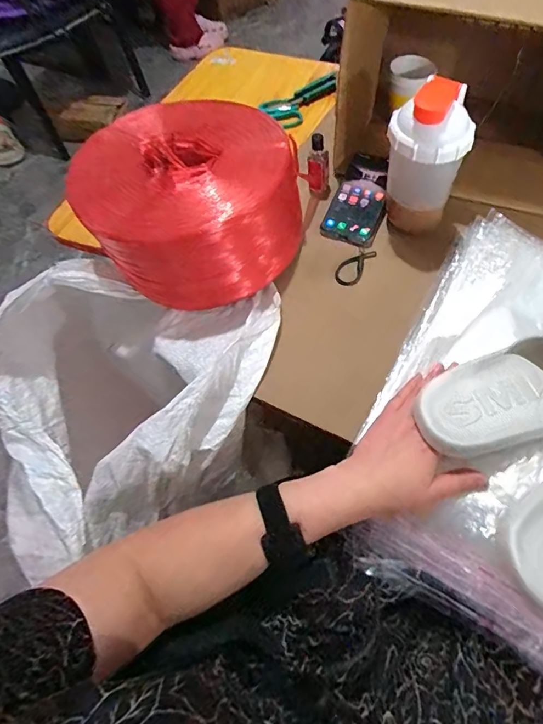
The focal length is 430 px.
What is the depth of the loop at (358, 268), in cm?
58.2
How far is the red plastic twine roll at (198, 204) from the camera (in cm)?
55.6
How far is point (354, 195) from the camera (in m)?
0.633
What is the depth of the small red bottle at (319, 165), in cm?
63.2
